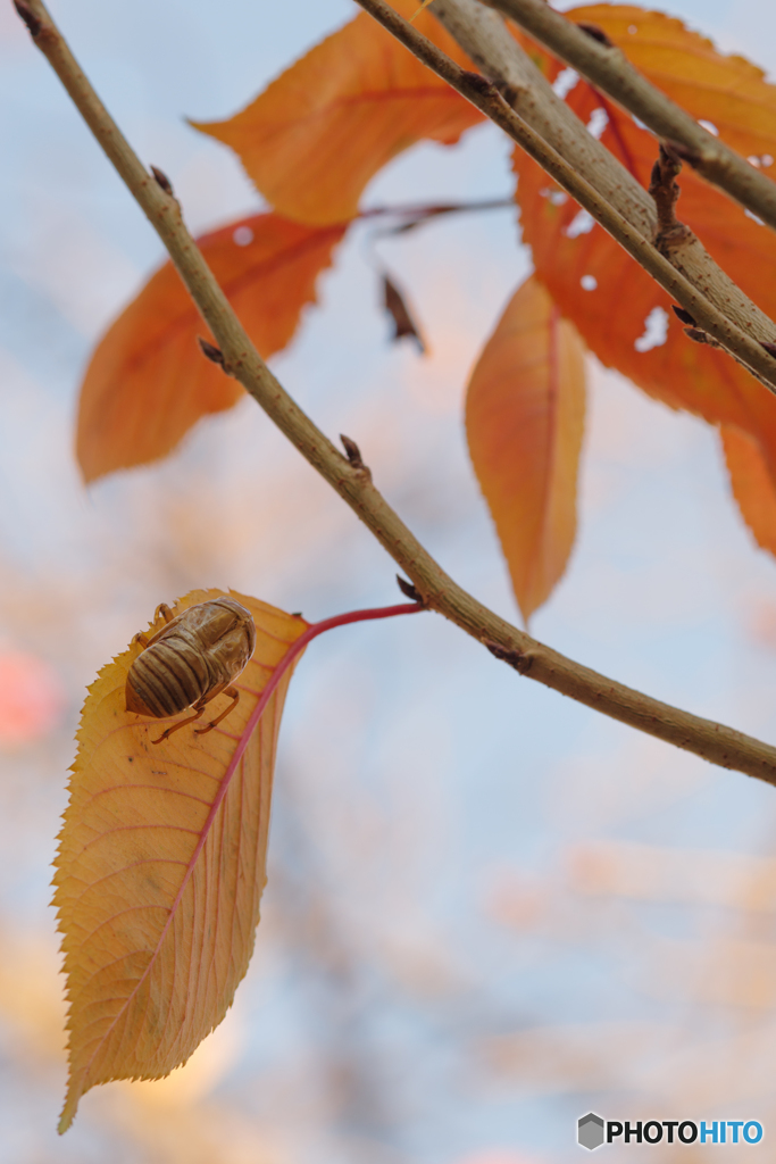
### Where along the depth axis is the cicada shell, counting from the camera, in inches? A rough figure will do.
8 inches.

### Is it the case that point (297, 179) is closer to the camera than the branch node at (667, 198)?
Nope.

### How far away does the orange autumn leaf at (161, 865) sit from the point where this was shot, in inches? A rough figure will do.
The orange autumn leaf at (161, 865) sits about 7 inches away.

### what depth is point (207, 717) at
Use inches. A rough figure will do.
Point (207, 717) sits about 8 inches away.

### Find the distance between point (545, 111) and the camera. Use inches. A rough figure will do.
The depth is 8 inches.

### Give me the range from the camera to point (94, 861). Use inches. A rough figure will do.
Point (94, 861) sits about 7 inches away.

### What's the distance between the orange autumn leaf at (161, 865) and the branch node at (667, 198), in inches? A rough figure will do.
About 5 inches, straight-line.

